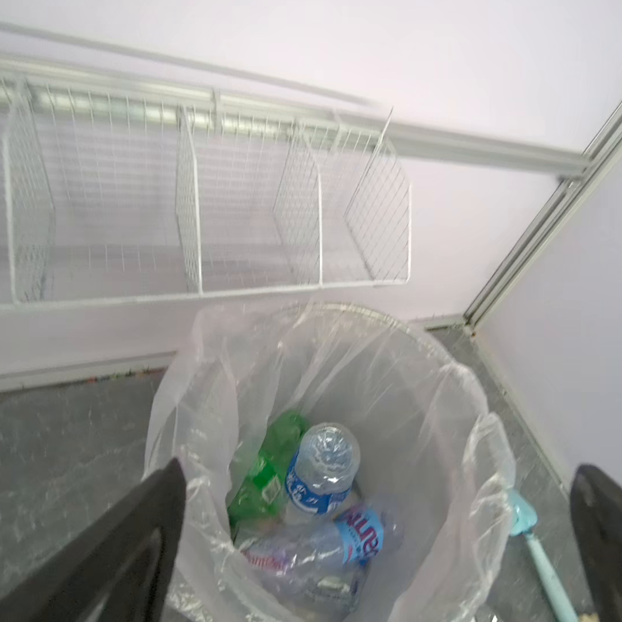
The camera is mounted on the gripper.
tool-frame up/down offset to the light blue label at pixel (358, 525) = 323 millimetres down
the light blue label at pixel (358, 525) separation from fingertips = 377 millimetres
